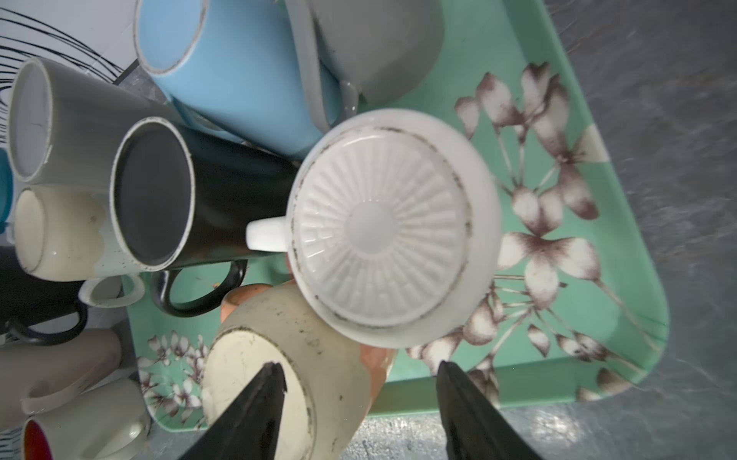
Question: right or left: where does the white mug have to go to get to the green tray located at (638, 358)?
Answer: right

Question: From the white mug, is the green tray located at (638, 358) down or up in the frame?
Answer: down

Question: Will moving the gripper forward by 0.5 inches overshoot the white mug at the fingertips?
Answer: no

